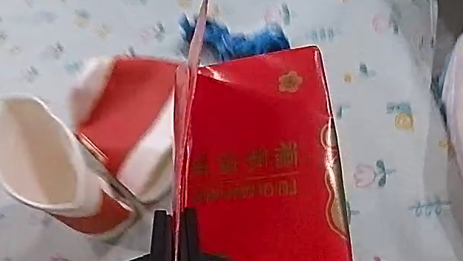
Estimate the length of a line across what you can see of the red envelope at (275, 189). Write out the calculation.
Real span ≈ 5.1 cm
Opposite edges: (182, 204), (342, 180)
Span in the image = √((342 − 182)² + (204 − 180)²) = 162 px
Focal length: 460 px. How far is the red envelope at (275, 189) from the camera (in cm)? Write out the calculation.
Distance from the camera = focal length × real span / span in the image = 460 × 5.1 / 162 = 14.5 cm
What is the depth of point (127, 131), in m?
0.28
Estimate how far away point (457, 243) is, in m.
0.20
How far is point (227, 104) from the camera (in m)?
0.15
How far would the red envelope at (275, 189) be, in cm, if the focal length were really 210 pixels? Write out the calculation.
Distance from the camera = focal length × real span / span in the image = 210 × 5.1 / 162 = 6.6 cm
